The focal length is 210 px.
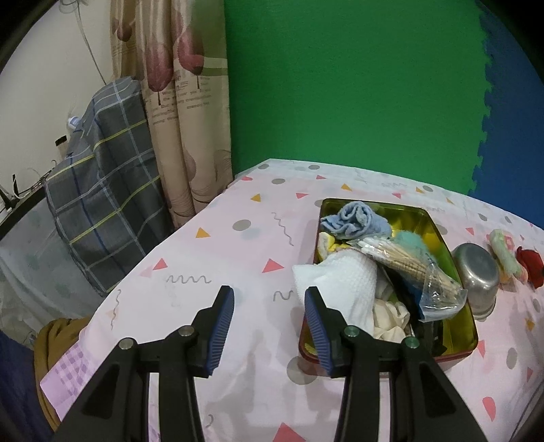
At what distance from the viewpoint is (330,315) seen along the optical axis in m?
0.089

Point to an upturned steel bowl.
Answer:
(476,272)

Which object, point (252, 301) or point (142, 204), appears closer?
point (252, 301)

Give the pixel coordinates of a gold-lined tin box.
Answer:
[461,335]

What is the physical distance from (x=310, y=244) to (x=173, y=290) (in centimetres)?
20.6

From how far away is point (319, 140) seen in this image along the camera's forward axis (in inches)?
21.18

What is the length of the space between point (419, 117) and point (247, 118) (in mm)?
516

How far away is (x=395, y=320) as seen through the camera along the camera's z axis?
0.158 metres

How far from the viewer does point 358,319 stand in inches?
6.12

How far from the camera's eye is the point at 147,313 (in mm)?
227

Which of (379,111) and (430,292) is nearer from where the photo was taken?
(430,292)

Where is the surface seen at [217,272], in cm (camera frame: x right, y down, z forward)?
(-6.9, 5.1, 27.7)

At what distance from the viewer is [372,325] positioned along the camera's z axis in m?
0.163

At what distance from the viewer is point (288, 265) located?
0.274m

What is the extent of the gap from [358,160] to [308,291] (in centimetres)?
51.4

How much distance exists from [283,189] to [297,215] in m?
0.111

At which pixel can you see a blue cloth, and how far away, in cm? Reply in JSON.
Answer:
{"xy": [354, 219], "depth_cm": 21.7}

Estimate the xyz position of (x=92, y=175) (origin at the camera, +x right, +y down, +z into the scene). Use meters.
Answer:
(-0.526, -0.177, 0.442)

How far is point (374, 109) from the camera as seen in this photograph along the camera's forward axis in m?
0.414

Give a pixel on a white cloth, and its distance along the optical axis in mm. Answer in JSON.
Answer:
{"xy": [343, 279], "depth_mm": 167}

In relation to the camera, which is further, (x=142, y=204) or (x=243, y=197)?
(x=142, y=204)
